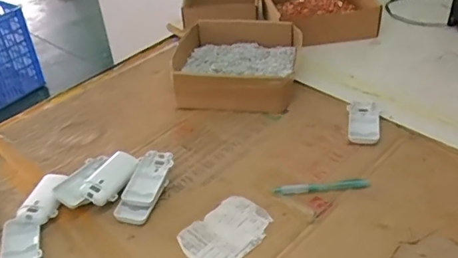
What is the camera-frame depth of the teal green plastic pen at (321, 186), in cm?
66.9
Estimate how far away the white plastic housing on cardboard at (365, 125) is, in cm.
77.0
